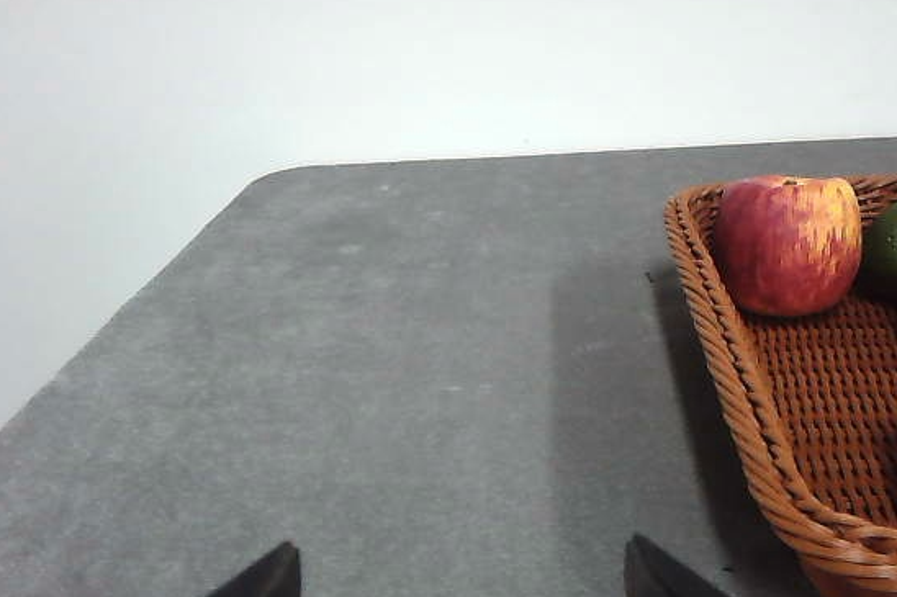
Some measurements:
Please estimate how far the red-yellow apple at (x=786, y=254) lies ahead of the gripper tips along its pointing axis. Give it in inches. 9.8 in forward.
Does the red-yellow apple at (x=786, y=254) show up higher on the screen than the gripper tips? Yes.
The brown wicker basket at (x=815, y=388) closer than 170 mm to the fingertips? no
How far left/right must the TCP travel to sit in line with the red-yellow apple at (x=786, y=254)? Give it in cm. Approximately 15.1 cm to the right.
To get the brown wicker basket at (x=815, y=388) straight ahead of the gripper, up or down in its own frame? Go down.
